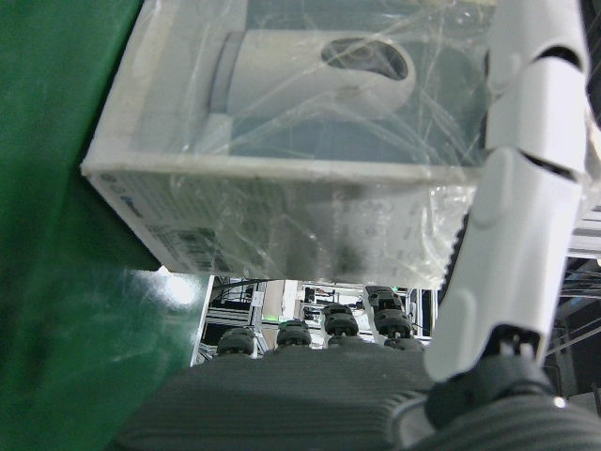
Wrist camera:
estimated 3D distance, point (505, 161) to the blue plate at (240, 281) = not in view
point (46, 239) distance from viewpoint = 4.4 inches
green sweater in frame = no
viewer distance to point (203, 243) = 6.0 inches
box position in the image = (282, 141)
